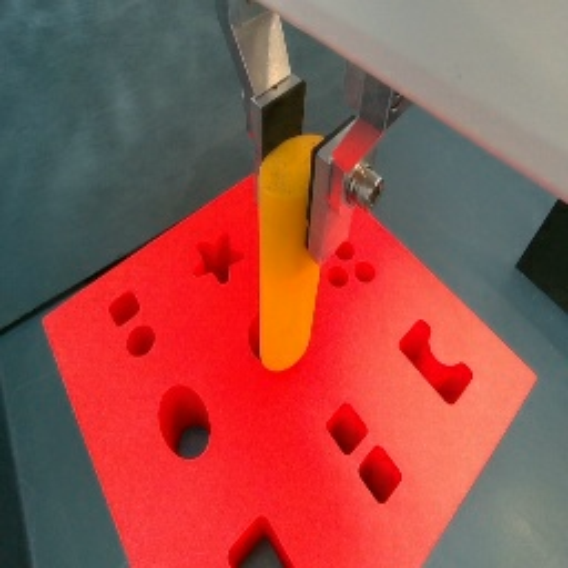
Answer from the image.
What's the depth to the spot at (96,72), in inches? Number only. 11.8
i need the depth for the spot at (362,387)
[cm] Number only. 21.0
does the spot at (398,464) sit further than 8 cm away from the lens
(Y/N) Y
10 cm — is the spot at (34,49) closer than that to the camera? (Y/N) N
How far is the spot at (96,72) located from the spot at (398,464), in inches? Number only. 12.9
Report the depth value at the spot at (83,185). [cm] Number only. 30.2
